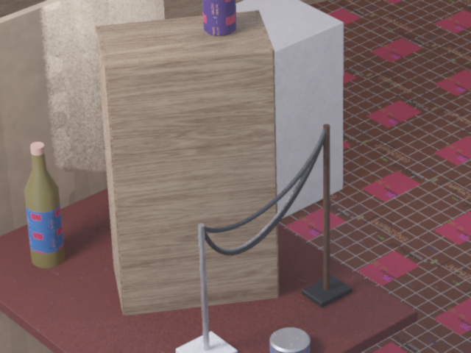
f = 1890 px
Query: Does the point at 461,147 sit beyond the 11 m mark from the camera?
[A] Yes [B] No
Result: B
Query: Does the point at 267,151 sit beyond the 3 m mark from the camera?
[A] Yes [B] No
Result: A
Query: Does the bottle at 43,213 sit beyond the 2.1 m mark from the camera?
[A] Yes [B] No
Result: A
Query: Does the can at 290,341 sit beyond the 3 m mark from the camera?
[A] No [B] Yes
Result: B
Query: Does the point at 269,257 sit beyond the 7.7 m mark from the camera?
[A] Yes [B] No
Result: B
